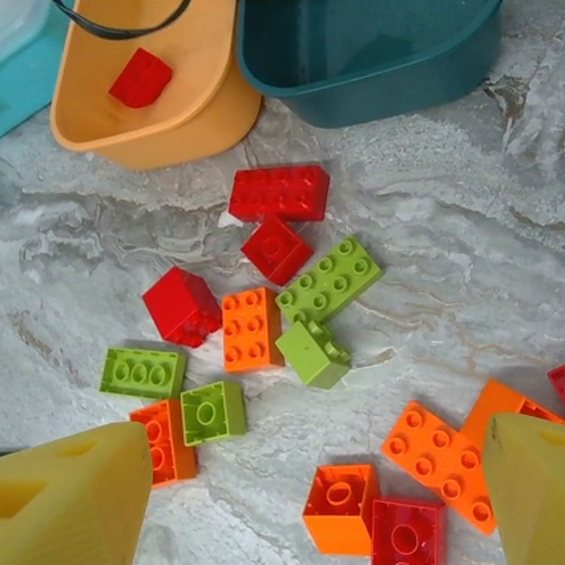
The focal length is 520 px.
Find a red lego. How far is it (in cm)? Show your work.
Pixel: (138, 77)
Edges: (125, 104), (158, 59)
Size in the image = sqrt((158 - 125)**2 + (104 - 59)**2) = 56 px
True size ~ 4.6 cm
Depth = focal length * true size / size in the image = 520 * 4.6 / 56 = 42.7 cm
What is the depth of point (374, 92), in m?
0.295
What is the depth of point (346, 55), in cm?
36.9
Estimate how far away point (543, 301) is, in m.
0.267
